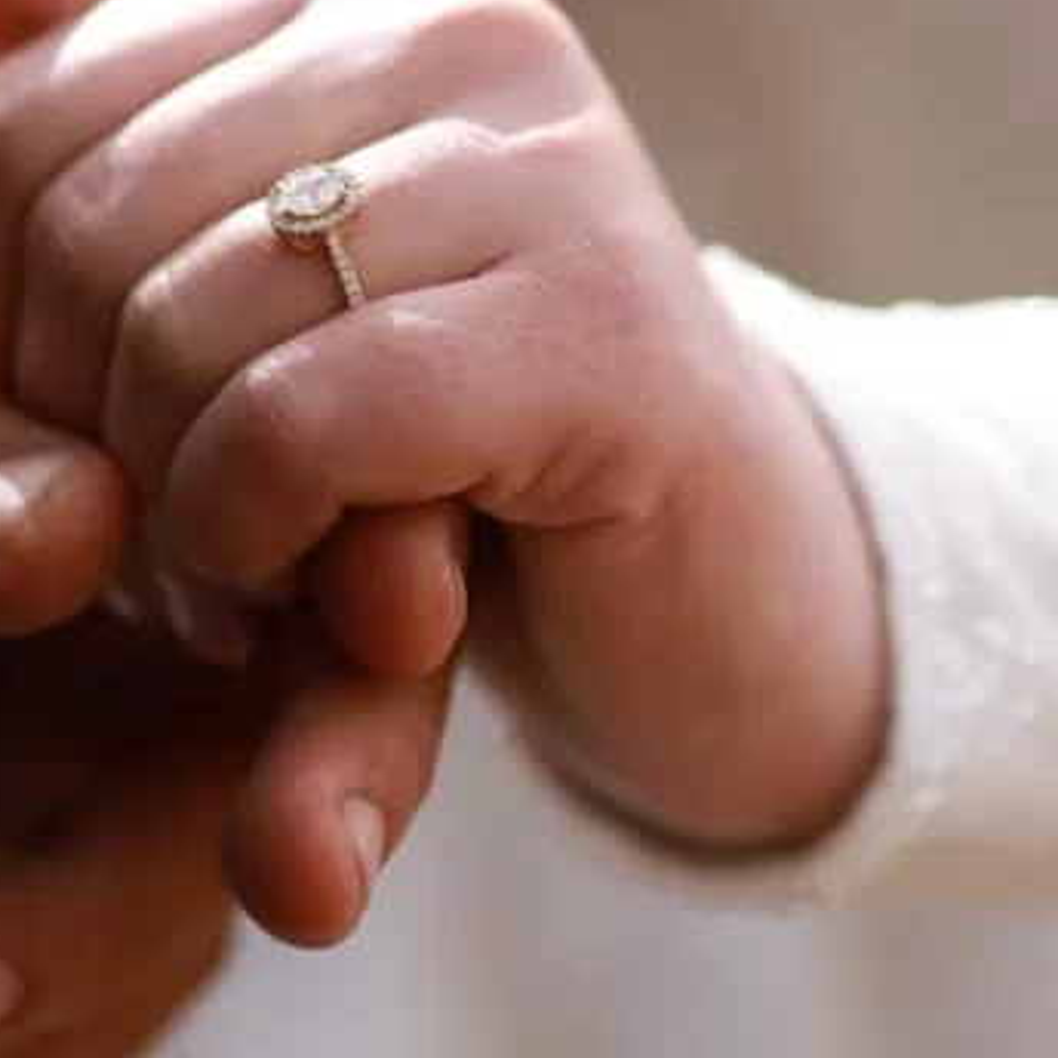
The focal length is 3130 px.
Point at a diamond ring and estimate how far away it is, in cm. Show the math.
Location: (318, 216)
Opposite edges: (296, 167), (361, 302)
Size in pixels = sqrt((361 - 296)**2 + (302 - 167)**2) = 150 px
True size ~ 1.7 cm
Distance = focal length * true size / size in pixels = 3130 * 1.7 / 150 = 35.5 cm
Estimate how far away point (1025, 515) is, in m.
0.406
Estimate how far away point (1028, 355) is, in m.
0.414
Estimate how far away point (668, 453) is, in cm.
36.7
